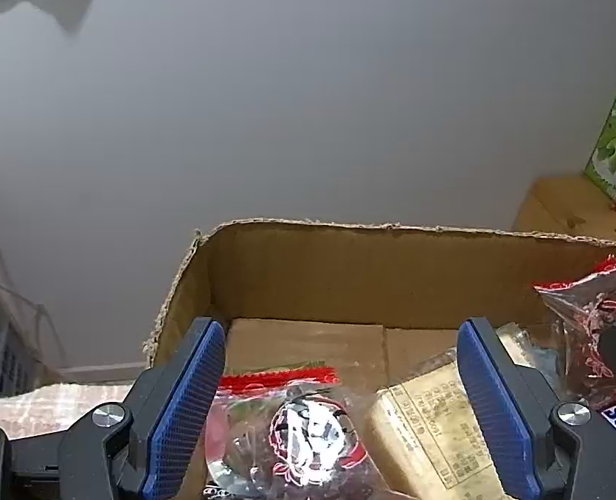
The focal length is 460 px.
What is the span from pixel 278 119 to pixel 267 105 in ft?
0.088

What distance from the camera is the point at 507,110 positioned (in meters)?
0.643

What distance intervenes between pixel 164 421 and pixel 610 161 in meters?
0.915

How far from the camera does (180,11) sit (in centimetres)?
44.0

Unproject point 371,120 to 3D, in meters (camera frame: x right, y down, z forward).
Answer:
(0.086, -0.177, 0.601)

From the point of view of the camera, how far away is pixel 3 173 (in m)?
0.516

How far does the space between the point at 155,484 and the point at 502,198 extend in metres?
0.831

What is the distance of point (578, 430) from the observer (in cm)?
6.9

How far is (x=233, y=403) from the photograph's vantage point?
0.521ft

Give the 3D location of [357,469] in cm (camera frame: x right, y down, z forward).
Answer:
(1.4, 6.9, 13.1)

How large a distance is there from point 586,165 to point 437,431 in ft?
2.805

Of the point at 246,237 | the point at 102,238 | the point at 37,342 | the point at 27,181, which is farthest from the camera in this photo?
the point at 37,342

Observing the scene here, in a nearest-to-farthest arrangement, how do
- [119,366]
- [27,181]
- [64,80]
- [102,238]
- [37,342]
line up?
[64,80] < [27,181] < [102,238] < [37,342] < [119,366]

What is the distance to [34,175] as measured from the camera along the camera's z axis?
53.3cm

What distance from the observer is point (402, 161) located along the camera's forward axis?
66.4cm

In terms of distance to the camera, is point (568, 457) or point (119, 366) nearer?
point (568, 457)

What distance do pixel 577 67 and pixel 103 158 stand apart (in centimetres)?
73.6

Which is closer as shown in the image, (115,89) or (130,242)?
(115,89)

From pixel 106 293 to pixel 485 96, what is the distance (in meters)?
0.682

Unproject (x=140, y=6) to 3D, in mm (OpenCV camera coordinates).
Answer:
(-190, -262, 423)

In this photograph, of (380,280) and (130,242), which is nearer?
(380,280)

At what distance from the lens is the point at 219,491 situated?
151mm

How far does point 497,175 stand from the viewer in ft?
2.434
